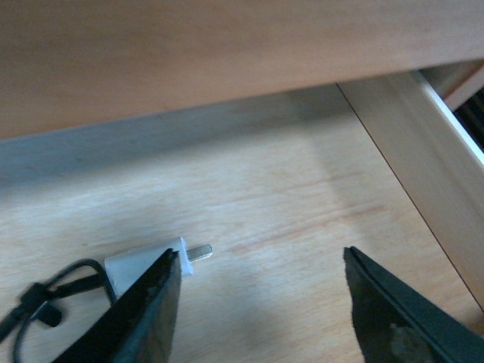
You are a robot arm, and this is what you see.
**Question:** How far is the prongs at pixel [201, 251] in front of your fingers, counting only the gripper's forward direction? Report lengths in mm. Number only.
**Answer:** 116

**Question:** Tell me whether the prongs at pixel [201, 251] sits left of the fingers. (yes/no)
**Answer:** Yes

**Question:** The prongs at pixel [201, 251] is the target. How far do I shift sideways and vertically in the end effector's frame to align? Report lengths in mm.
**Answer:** left 28 / down 93

